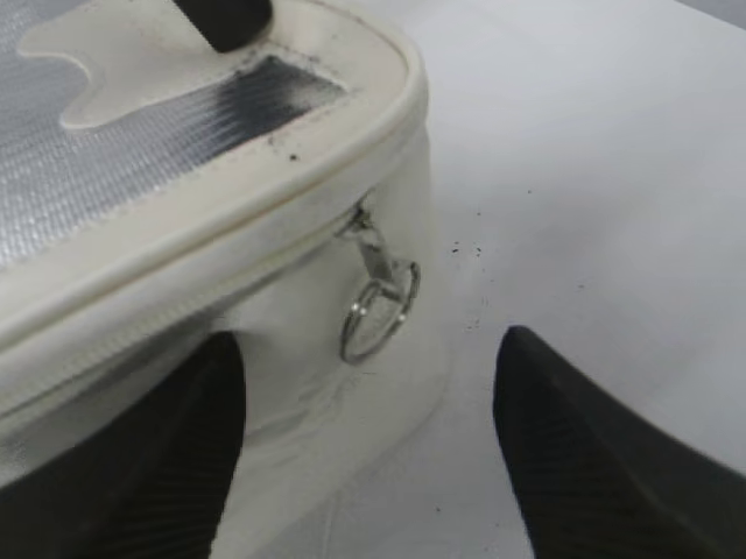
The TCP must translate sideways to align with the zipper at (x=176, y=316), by thirty-four millimetres to the left.
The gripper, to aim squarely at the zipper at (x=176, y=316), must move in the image up.
